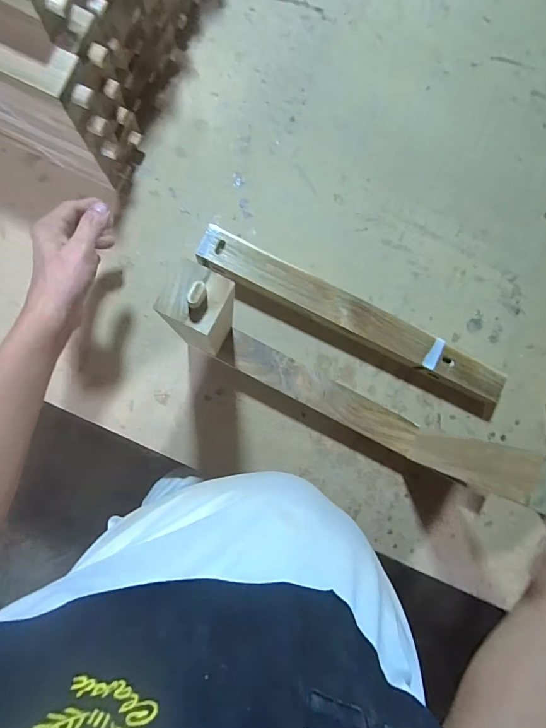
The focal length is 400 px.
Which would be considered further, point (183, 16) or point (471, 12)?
point (471, 12)

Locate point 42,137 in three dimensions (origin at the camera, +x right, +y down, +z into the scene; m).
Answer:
(-0.268, -0.264, 0.464)

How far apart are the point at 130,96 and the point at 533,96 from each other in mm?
624

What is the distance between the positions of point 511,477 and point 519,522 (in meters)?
0.314

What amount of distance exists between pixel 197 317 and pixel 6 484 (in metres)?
0.238

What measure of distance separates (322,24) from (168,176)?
13.16 inches

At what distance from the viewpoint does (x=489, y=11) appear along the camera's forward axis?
0.640 meters

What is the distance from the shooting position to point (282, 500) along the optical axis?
36.8 cm

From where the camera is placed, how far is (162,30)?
510 millimetres

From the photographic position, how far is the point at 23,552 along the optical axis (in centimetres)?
127.8

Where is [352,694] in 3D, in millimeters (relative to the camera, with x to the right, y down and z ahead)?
(44, 182, 219)

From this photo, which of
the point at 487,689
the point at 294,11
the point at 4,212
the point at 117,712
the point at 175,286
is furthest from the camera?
the point at 294,11

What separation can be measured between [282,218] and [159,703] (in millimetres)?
540

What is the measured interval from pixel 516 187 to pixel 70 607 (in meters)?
0.761

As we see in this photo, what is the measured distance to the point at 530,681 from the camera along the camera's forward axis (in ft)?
1.261

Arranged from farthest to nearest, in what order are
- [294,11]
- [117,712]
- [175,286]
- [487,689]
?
[294,11] → [487,689] → [175,286] → [117,712]

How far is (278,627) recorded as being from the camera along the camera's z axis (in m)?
0.234

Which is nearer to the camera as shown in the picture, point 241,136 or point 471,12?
point 241,136

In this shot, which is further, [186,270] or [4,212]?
[4,212]

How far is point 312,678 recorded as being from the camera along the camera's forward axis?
217 millimetres

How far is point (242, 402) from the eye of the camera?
552mm

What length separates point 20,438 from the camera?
365mm

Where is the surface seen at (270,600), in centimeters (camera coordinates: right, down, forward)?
(-0.2, 14.8, 25.0)
